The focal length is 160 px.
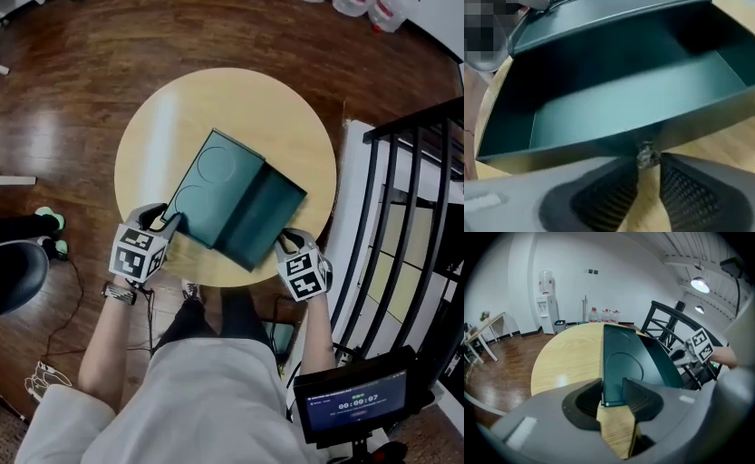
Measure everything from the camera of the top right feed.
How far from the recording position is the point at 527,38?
17.1 cm

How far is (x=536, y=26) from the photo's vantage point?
184 mm

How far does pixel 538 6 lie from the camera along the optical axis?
19.9 cm

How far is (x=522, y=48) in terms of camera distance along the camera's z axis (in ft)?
0.535
